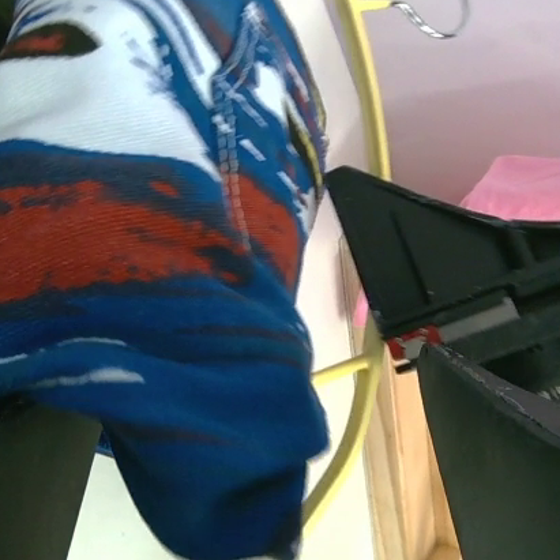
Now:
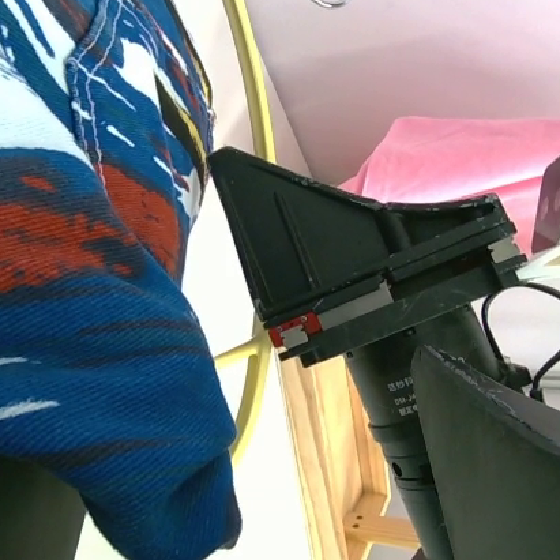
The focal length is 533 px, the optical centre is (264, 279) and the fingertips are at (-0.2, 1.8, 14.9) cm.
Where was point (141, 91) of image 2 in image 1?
[272, 110]
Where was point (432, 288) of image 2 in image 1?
out of view
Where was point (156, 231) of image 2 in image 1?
[277, 241]
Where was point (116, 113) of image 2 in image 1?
[251, 129]
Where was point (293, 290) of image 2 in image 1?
[411, 304]
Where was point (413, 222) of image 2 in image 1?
[537, 240]
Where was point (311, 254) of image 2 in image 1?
[429, 269]
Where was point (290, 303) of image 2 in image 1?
[410, 315]
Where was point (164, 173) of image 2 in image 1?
[287, 188]
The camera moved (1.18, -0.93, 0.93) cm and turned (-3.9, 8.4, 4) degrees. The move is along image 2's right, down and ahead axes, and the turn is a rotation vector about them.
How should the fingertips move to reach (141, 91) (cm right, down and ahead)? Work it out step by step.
Same point in image 1: (272, 110)
Lens distortion: small
Corrected for the turn = (272, 110) rotated by (3.9, -8.4, -4) degrees = (179, 70)
Disparity in x = 179 - 141 = 38 px
Pixels from centre = 179 - 264 = -85 px
Depth = (focal length · move right - pixels from centre · move ahead) / disparity = (533 · 1.18 - (-85) · 0.93) / 38 = (628.94 - (-79.05)) / 38 = 707.99 / 38 = 18.6 cm
Right of the camera = (x - centre x) · depth / focal length = (141 - 264) · 18.6 / 533 = -4.3 cm
Down from the camera = (y - centre y) · depth / focal length = (91 - 279) · 18.6 / 533 = -6.6 cm
Offset = (right, down, depth) - fingertips = (-4.3, -6.6, 18.6) - (-0.2, 1.8, 14.9) = (-4.1, -8.4, 3.7) cm
Would closing now pinch that exact spot? no
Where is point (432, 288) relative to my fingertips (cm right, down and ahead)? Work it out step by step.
Same point in image 1: out of view, so can't triangulate
Estimated depth ≈ 18.1 cm
Right of the camera = (x - centre x) · depth / focal length = (432 - 264) · 18.1 / 533 = 5.7 cm
Down from the camera = (y - centre y) · depth / focal length = (288 - 279) · 18.1 / 533 = 0.3 cm
Offset = (right, down, depth) - fingertips = (5.7, 0.3, 18.1) - (-0.2, 1.8, 14.9) = (5.9, -1.5, 3.2) cm
Would closing now pinch that exact spot? no
